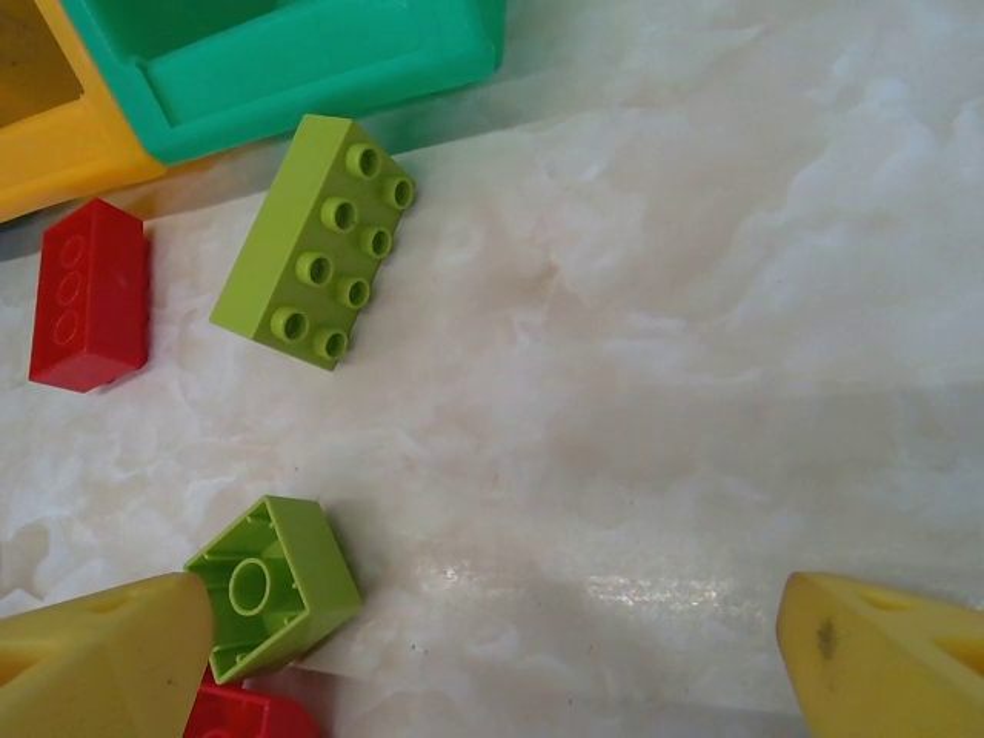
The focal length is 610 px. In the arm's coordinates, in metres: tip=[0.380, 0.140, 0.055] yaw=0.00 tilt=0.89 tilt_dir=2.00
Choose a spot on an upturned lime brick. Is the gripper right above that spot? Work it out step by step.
Upturned lime brick: pixel (274, 585)
Where the gripper would land: (587, 597)
Gap right in the picture ≈ -0.068 m
Gap up in the picture ≈ 0.002 m
Picture right, in the arm's axes = (cos(yaw), sin(yaw)) = (cos(0.00), sin(0.00)) = (1.000, 0.000)
Picture up, in the arm's axes = (-sin(yaw), cos(yaw)) = (0.000, 1.000)
Move = gap right × picture right + gap up × picture up = -0.068 × (1.000, 0.000) + 0.002 × (0.000, 1.000) = (-0.068, 0.002) m
Goal = tip + move = (0.380, 0.140) + (-0.068, 0.002) = (0.312, 0.142) m
Distance to move = √((-0.068)² + 0.002²) = 0.068 m
Lined up (within 0.02 m)? 0.068 ≥ 0.02, so no
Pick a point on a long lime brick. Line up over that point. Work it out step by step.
Long lime brick: pixel (315, 239)
Where the gripper would land: (587, 597)
Gap right in the picture ≈ -0.059 m
Gap up in the picture ≈ 0.089 m
Picture right, in the arm's axes = (cos(yaw), sin(yaw)) = (cos(0.00), sin(0.00)) = (1.000, 0.000)
Picture up, in the arm's axes = (-sin(yaw), cos(yaw)) = (0.000, 1.000)
Move = gap right × picture right + gap up × picture up = -0.059 × (1.000, 0.000) + 0.089 × (0.000, 1.000) = (-0.059, 0.089) m
Goal = tip + move = (0.380, 0.140) + (-0.059, 0.089) = (0.321, 0.229) m
Distance to move = √((-0.059)² + 0.089²) = 0.107 m
Lined up before moving (within 0.02 m)? 0.107 ≥ 0.02, so no
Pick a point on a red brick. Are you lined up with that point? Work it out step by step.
Red brick: pixel (89, 292)
Where the gripper would land: (587, 597)
Gap right in the picture ≈ -0.162 m
Gap up in the picture ≈ 0.097 m
Picture right, in the arm's axes = (cos(yaw), sin(yaw)) = (cos(0.00), sin(0.00)) = (1.000, 0.000)
Picture up, in the arm's axes = (-sin(yaw), cos(yaw)) = (0.000, 1.000)
Move = gap right × picture right + gap up × picture up = -0.162 × (1.000, 0.000) + 0.097 × (0.000, 1.000) = (-0.162, 0.097) m
Goal = tip + move = (0.380, 0.140) + (-0.162, 0.097) = (0.218, 0.237) m
Distance to move = √((-0.162)² + 0.097²) = 0.189 m
Lined up (within 0.02 m)? 0.189 ≥ 0.02, so no
